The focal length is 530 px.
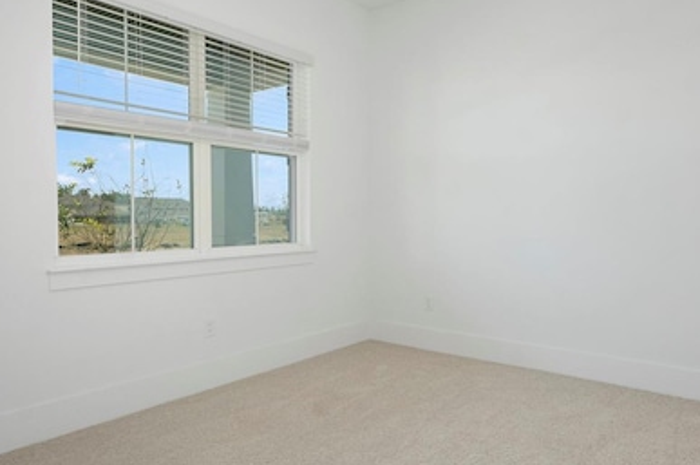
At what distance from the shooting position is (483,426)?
2779 mm

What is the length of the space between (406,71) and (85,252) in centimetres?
280

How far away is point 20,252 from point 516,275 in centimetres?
303

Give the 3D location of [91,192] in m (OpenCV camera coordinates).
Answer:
(-1.41, -0.23, 3.09)

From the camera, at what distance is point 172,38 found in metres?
3.39

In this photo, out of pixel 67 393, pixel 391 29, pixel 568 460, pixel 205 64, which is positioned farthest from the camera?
pixel 391 29

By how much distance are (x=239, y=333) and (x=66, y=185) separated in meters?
1.43

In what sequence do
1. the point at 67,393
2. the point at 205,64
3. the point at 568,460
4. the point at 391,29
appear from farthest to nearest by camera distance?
the point at 391,29 → the point at 205,64 → the point at 67,393 → the point at 568,460

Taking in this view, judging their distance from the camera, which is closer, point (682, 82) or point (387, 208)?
point (682, 82)

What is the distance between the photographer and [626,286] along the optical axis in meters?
3.30

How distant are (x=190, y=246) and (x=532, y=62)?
2.71 metres

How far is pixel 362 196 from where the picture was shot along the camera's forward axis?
15.5 feet

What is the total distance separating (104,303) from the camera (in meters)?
3.05

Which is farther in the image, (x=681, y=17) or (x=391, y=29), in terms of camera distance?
(x=391, y=29)

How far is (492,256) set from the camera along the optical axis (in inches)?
156

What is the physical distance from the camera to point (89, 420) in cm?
299

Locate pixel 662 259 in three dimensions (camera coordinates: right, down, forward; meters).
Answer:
(1.98, 0.17, 3.15)

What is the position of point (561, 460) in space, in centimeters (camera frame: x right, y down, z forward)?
(97, 103, 235)

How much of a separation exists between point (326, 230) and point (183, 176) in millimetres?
1289

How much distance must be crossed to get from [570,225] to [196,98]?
8.71 feet

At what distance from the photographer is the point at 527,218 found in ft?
12.3

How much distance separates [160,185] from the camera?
3402 mm

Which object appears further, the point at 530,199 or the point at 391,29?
the point at 391,29
